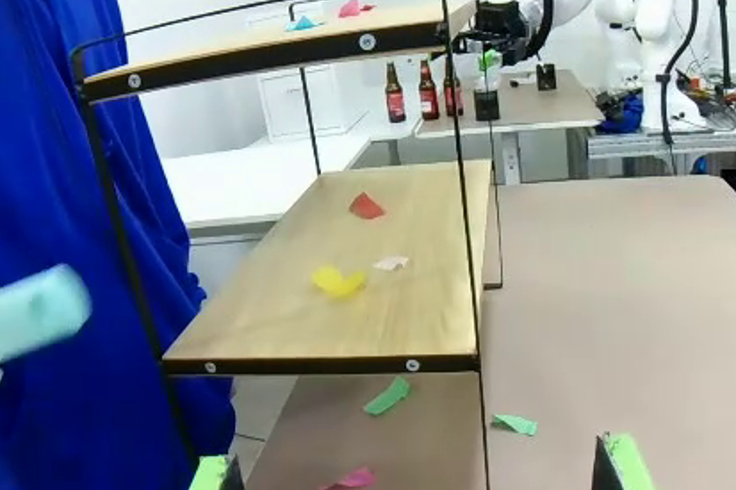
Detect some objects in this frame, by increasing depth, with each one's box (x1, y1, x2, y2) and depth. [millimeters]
1. yellow paper scrap: [312, 265, 365, 299], 451 mm
2. green paper scrap: [492, 415, 538, 437], 529 mm
3. red paper scrap: [349, 192, 385, 219], 600 mm
4. green paper scrap: [364, 378, 412, 417], 610 mm
5. white box: [246, 2, 365, 141], 1971 mm
6. brown glass bottle: [385, 62, 406, 123], 2030 mm

